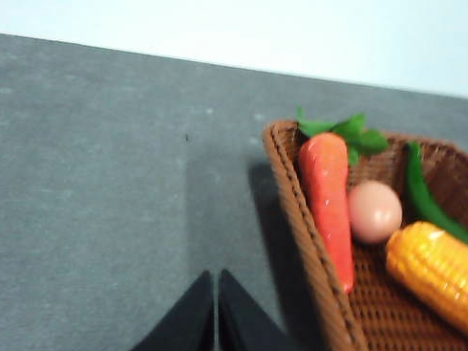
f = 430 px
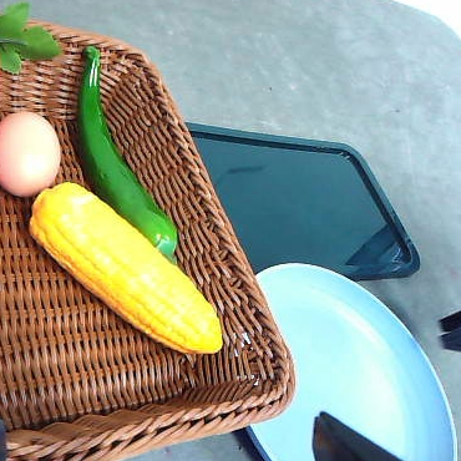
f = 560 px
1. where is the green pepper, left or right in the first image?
Right.
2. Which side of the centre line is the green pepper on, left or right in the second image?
Left.
